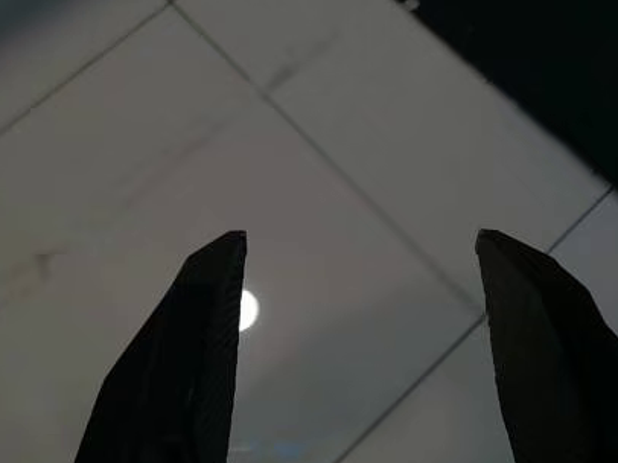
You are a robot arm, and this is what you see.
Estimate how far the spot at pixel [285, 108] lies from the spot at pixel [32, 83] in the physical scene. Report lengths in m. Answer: about 0.345 meters
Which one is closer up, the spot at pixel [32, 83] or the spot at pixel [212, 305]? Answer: the spot at pixel [212, 305]
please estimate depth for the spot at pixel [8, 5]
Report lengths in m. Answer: about 0.826 meters
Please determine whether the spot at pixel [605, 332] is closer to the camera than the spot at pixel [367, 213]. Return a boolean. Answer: true
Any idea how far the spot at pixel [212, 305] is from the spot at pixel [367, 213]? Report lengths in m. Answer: about 0.647 meters
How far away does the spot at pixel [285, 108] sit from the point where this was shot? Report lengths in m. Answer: about 0.765 meters
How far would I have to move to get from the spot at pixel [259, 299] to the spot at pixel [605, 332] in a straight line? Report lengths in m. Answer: about 0.632 meters
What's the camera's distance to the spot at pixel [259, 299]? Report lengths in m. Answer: about 0.705 meters
